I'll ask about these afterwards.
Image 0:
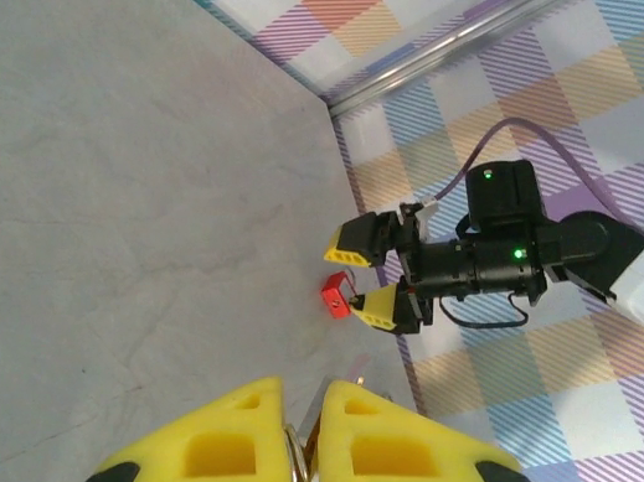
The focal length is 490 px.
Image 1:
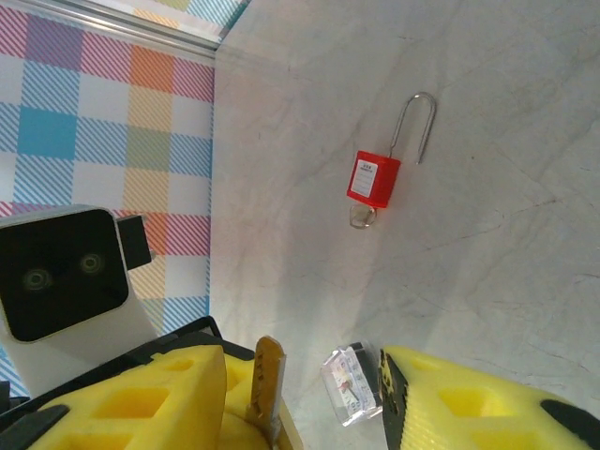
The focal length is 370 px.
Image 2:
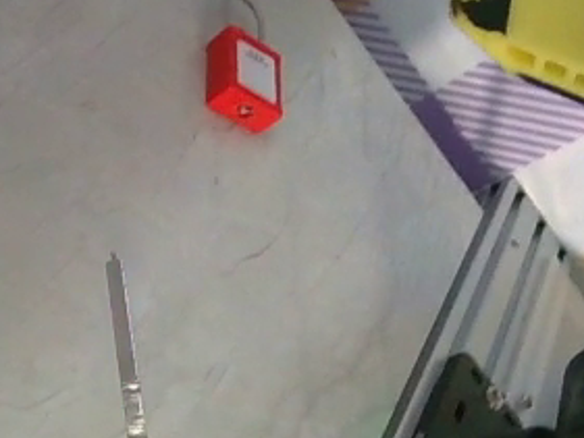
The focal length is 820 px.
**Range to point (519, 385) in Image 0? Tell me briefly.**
The depth is 71 centimeters.

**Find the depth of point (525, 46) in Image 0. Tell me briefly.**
Roughly 77 centimeters.

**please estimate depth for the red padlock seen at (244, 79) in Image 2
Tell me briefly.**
Roughly 43 centimeters.

